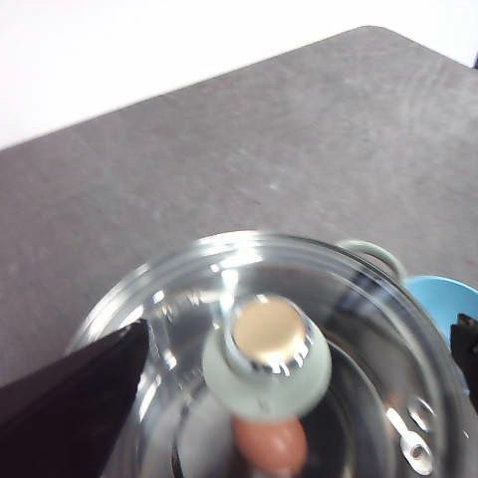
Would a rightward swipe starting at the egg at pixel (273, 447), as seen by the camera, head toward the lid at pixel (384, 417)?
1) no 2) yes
2
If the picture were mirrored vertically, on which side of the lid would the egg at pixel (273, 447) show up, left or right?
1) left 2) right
1
